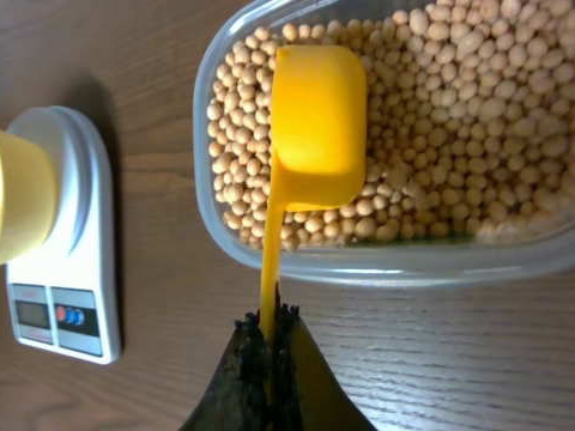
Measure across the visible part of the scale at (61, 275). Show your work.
Real span ≈ 21.3 cm
Edge pixels: (52, 106), (65, 354)
Apparent span = sqrt((65 - 52)^2 + (354 - 106)^2) = 248 px
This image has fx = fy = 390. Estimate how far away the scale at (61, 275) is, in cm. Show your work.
Depth = focal length * real span / apparent span = 390 * 21.3 / 248 = 33.5 cm
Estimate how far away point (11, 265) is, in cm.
37.9
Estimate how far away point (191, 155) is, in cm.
28.3
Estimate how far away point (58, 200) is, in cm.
30.9
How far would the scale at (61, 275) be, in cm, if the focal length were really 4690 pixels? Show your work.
Depth = focal length * real span / apparent span = 4690 * 21.3 / 248 = 402.8 cm
